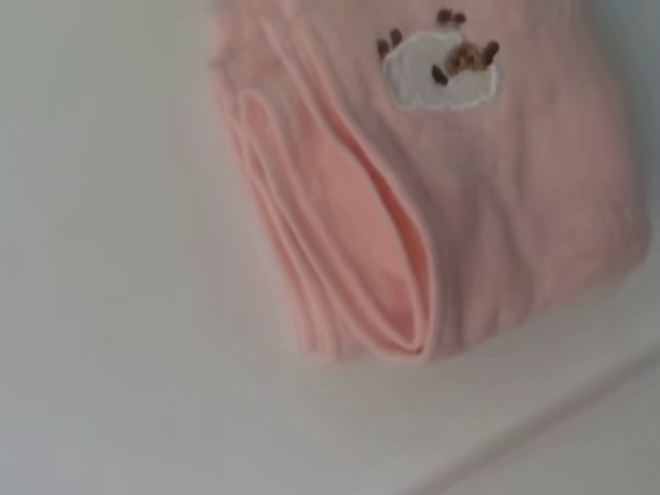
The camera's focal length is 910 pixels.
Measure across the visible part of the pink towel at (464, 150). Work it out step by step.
Physical size ≈ 14.2 cm
Edges: (251, 195), (625, 117)
Size in pixels = sqrt((625 - 251)^2 + (195 - 117)^2) = 382 px
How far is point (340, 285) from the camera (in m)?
0.31
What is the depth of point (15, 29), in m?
0.29
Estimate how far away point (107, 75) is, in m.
0.30
